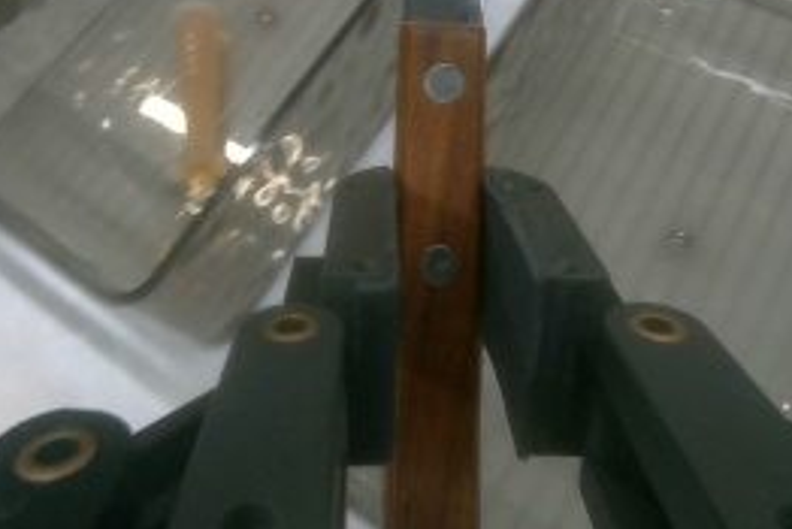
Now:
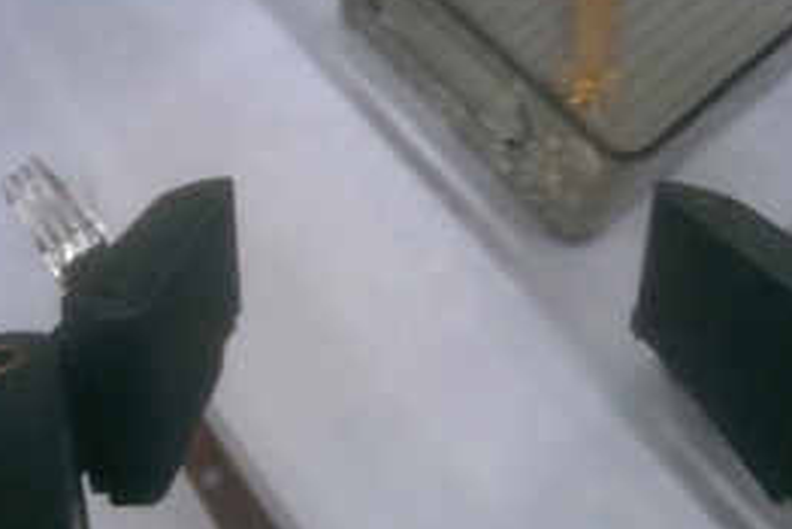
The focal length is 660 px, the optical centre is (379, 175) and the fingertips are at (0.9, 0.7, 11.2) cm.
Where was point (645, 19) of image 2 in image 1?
[258, 87]
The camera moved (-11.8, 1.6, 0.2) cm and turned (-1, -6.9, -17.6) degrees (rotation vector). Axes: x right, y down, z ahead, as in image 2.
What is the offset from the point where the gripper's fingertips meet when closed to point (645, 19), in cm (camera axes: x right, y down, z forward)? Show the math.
Match in image 1: (258, 87)
Lens distortion: small
Without the rotation = (258, 87) rotated by (1, 6.9, 17.6) degrees = (371, 56)
Disparity in x = 371 - 645 = -274 px
Pixels from centre = 371 - 379 = -8 px
Depth = (focal length * move right - pixels from centre * move ahead) / disparity = (660 * (-11.8) - (-8) * 0.2) / (-274) = (-7788 - (-1.6)) / (-274) = -7786.4 / (-274) = 28.4 cm
Right of the camera = (x - centre x) * depth / focal length = (645 - 379) * 28.4 / 660 = 11.4 cm
Down from the camera = (y - centre y) * depth / focal length = (19 - 175) * 28.4 / 660 = -6.7 cm
Offset = (right, down, depth) - fingertips = (11.4, -6.7, 28.4) - (0.9, 0.7, 11.2) = (10.5, -7.4, 17.2) cm
Between the fingers? no
